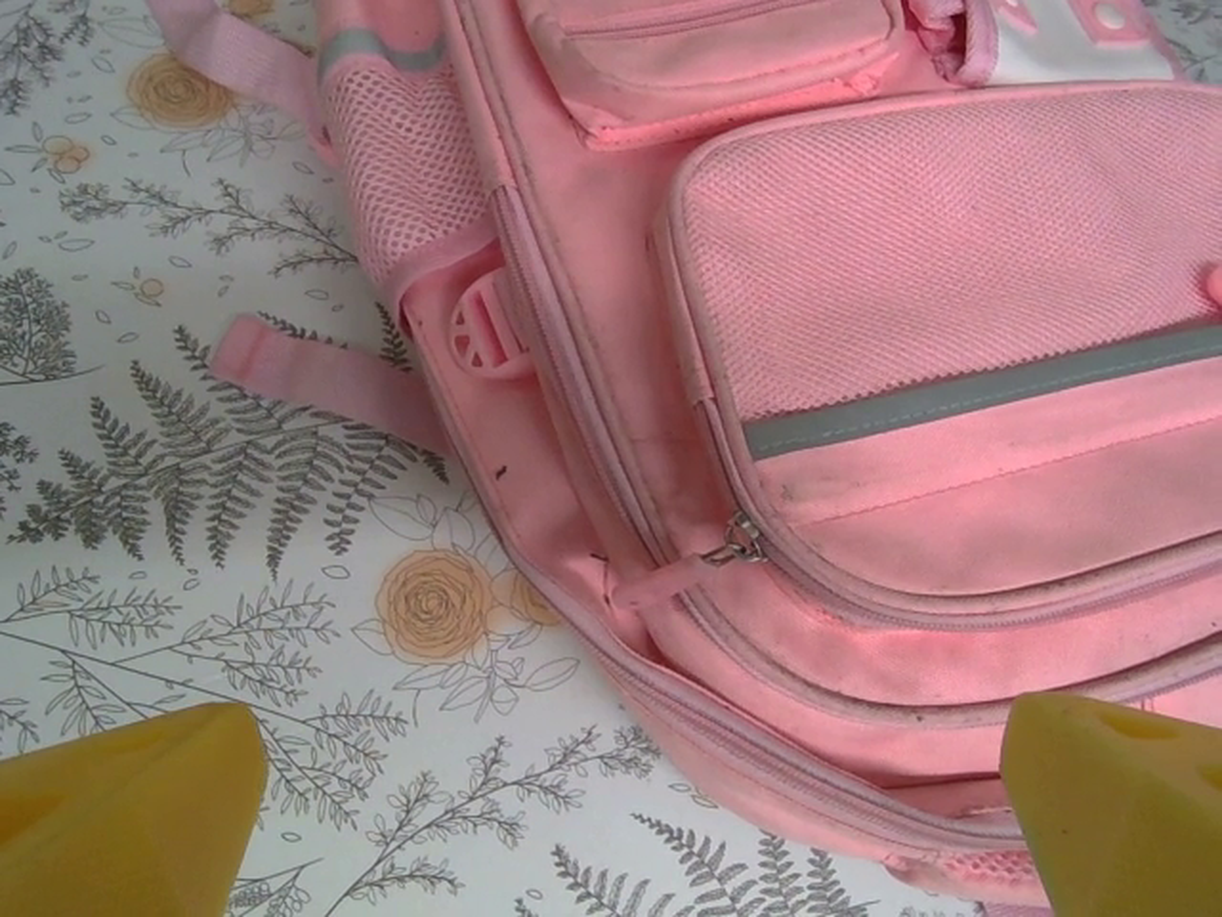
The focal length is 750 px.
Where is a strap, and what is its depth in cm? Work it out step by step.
Position in the image: (350, 383)
Edge pixels: (328, 411), (348, 349)
Size in pixels = √((348 − 328)² + (411 − 349)²) = 65 px
Real size ≈ 2.5 cm
Distance = focal length × real size / size in pixels = 750 × 2.5 / 65 = 28.8 cm
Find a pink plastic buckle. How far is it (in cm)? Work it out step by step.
Position in the image: (485, 344)
Edge pixels: (470, 286), (498, 379)
Size in pixels = √((498 − 470)² + (379 − 286)²) = 97 px
Real size ≈ 3.1 cm
Distance = focal length × real size / size in pixels = 750 × 3.1 / 97 = 24.0 cm
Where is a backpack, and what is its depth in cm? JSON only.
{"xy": [808, 306], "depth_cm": 20.0}
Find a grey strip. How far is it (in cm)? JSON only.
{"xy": [986, 390], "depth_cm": 20.0}
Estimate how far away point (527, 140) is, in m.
0.22
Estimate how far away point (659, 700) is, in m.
0.21
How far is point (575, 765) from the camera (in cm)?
25.8
